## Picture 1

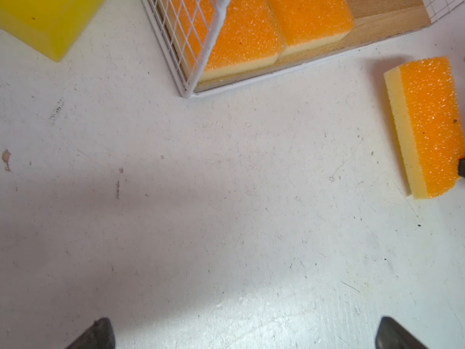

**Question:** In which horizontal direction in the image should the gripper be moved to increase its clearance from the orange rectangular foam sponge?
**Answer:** Left.

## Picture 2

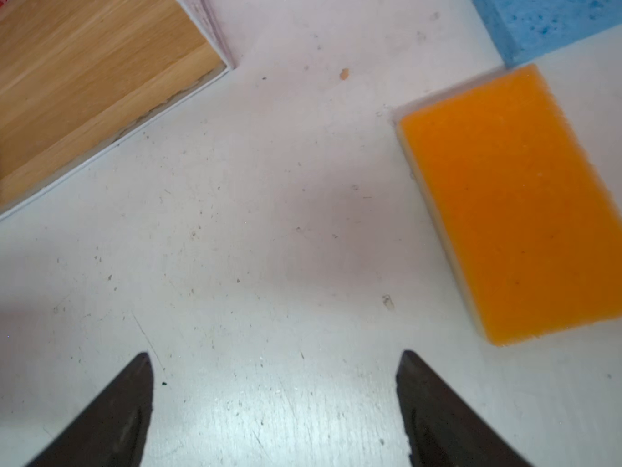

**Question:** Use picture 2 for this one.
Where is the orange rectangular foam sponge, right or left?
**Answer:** Right.

